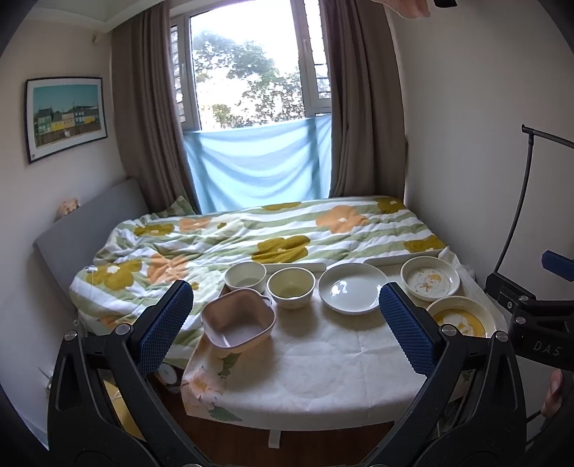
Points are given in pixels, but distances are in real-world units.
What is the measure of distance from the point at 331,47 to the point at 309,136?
28.24 inches

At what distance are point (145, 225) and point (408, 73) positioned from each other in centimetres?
205.1

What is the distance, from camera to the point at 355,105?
131.1 cm

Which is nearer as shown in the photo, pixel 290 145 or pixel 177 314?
pixel 177 314

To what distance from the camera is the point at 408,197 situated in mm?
1463

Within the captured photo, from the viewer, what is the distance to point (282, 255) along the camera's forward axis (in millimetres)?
1020

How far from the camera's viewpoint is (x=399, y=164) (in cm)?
142.2

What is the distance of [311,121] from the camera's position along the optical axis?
156.2 cm

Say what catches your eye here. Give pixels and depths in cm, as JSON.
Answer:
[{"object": "plain white plate", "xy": [353, 293], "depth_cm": 52.4}, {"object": "pink square bowl", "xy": [239, 323], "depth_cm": 47.2}, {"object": "white bowl", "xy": [246, 276], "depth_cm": 60.5}, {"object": "cream bowl", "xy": [291, 287], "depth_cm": 54.7}]

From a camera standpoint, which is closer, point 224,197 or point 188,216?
point 188,216

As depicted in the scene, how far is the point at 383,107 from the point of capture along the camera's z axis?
129.5 cm

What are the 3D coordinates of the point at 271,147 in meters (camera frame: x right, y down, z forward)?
(-0.119, -0.555, 1.634)

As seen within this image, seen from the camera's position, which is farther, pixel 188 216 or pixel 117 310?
pixel 188 216

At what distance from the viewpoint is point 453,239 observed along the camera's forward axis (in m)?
0.939

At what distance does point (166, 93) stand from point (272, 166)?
3.356ft

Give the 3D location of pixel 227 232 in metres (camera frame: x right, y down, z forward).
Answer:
(-0.343, 0.074, 1.236)

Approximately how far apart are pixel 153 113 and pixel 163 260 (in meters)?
1.121

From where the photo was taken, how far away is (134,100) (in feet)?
4.022
